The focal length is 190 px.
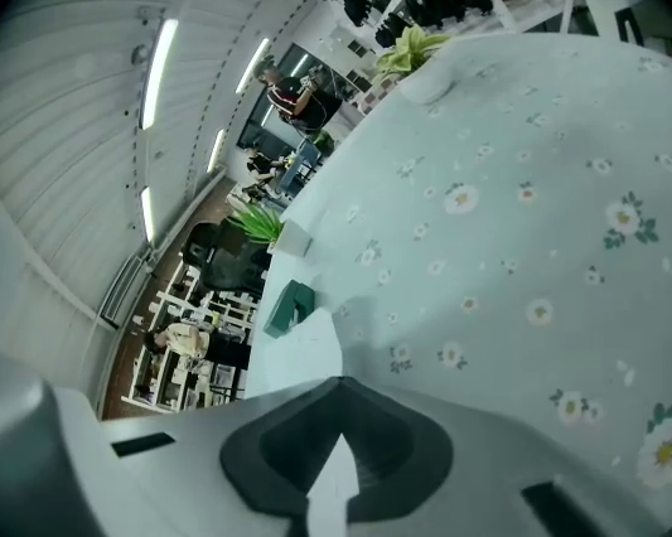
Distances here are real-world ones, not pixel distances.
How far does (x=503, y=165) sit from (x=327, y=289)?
0.576 ft

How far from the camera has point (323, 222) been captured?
28.4 centimetres

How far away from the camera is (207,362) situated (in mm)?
2879

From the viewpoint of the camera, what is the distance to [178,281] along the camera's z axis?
11.084 feet

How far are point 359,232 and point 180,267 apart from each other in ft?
15.564

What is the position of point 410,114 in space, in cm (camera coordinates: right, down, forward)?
(9.9, -21.4, 21.4)

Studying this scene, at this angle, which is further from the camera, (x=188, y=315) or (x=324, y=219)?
(x=188, y=315)

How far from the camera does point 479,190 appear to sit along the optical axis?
0.096 metres

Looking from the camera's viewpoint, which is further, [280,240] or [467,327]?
[280,240]

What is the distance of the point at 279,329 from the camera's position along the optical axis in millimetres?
163

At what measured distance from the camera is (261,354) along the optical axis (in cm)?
28.5

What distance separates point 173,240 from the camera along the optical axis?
12.741 ft

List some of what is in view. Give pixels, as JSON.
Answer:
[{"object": "pale cloth", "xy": [541, 221]}]

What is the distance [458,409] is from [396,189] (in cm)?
17.3

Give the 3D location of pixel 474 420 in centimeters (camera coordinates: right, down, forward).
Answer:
(6.4, 6.9, 5.9)

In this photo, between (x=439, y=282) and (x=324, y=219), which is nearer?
(x=439, y=282)

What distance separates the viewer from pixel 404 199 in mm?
152

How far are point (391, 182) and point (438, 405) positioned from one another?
0.189 metres
